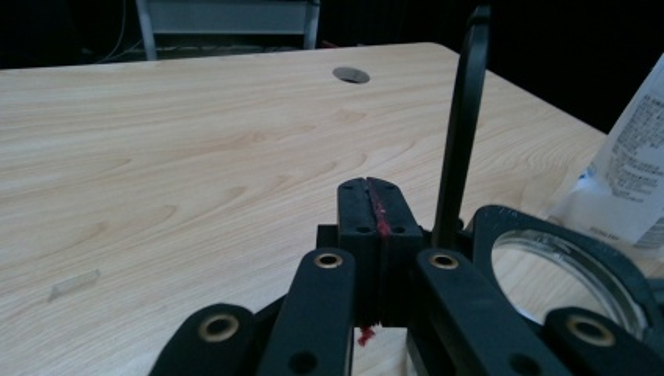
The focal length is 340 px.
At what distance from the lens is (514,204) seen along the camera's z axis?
298 mm

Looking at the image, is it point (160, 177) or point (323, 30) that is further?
point (323, 30)

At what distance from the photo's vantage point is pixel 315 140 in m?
0.32

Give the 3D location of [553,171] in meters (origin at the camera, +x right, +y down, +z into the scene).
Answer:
(0.229, -0.018, 0.350)

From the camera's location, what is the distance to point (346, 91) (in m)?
0.41

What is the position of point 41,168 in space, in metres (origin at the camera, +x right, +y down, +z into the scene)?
(-0.206, -0.014, 0.238)

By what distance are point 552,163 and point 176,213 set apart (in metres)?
0.37

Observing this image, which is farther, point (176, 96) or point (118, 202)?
point (176, 96)

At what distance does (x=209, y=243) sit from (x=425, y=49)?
19.85 inches

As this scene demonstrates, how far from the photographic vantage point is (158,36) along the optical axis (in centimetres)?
138.7

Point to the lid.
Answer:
[464, 133]

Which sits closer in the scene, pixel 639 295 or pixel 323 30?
pixel 639 295

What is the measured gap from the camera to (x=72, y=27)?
1143 mm

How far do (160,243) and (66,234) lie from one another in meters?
0.06

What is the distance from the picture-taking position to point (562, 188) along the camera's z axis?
32.9cm

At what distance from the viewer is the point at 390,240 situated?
79 millimetres

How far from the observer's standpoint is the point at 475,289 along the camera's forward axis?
6.3 centimetres

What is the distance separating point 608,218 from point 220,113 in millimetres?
336
